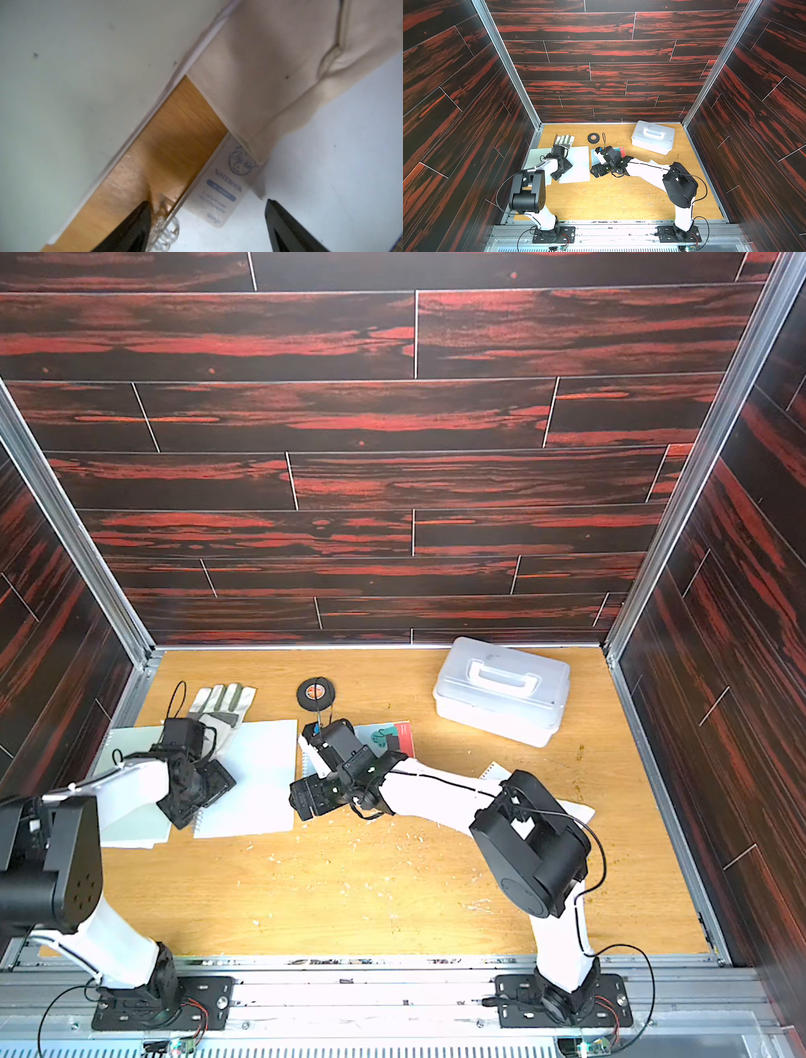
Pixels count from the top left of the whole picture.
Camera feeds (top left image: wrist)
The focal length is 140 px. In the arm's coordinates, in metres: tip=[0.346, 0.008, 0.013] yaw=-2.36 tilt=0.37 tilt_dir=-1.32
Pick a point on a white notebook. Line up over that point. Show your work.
White notebook: at (338, 152)
Where the gripper would land: (204, 202)
Error right in the picture: about 0.097 m
Error up in the picture: about 0.031 m
Picture right, in the arm's axes = (cos(yaw), sin(yaw)) = (cos(-2.36), sin(-2.36)) = (-0.710, -0.704)
Picture up, in the arm's axes = (-sin(yaw), cos(yaw)) = (0.704, -0.710)
Move = error right * picture right + error up * picture up = 0.097 * (-0.710, -0.704) + 0.031 * (0.704, -0.710) = (-0.047, -0.090) m
Goal = tip + move = (0.346, 0.008) + (-0.047, -0.090) = (0.299, -0.082) m
Length of the move = sqrt((-0.047)^2 + (-0.090)^2) = 0.102 m
Lined up before the move (within 0.02 m)? 0.102 >= 0.02, so no
